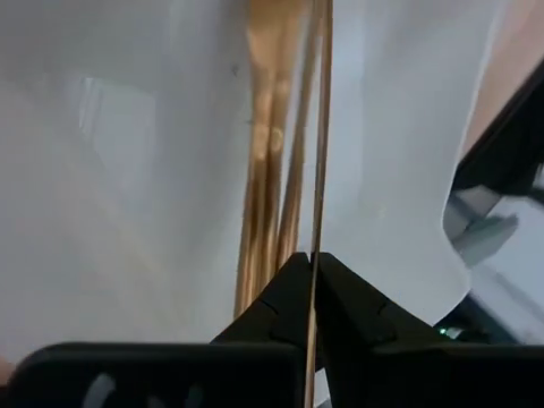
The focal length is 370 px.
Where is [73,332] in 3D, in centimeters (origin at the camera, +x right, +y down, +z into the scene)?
(-9.8, 6.3, 18.1)

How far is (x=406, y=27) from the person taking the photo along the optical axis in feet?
0.535

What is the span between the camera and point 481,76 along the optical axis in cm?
21.5

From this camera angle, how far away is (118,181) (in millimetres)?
142

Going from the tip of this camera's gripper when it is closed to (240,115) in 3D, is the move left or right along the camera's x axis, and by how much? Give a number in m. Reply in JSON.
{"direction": "left", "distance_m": 0.025}

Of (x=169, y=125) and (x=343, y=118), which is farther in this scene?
(x=343, y=118)

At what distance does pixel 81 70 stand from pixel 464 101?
0.685 feet

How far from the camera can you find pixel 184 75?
0.421ft

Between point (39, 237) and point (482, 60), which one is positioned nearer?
point (39, 237)

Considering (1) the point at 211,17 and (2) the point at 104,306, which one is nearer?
(1) the point at 211,17

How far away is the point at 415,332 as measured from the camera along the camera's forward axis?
0.061 meters

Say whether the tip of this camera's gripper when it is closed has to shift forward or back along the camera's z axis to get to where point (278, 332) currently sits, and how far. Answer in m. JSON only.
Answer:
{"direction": "back", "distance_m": 0.048}

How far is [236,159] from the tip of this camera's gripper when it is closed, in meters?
0.073

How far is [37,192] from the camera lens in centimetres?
12.9

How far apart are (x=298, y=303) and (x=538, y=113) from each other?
63.1 cm

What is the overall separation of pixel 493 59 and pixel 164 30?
19.1 cm

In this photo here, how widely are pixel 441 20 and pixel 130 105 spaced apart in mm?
146

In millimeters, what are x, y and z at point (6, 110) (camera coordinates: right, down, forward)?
(-78, -27, 109)

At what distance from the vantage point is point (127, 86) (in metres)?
0.121

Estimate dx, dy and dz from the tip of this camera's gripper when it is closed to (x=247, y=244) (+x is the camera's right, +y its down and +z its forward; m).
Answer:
(-0.022, -0.004, 0.036)

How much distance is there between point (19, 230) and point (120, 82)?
0.066m

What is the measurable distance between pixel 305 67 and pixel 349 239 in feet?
0.439

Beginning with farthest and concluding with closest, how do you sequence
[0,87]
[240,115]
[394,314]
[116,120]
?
[240,115] → [116,120] → [0,87] → [394,314]

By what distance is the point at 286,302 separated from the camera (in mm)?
73

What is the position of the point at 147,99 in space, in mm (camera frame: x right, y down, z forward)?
(-43, -36, 127)

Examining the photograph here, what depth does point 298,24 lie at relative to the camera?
134 mm

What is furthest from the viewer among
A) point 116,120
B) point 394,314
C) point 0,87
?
point 116,120
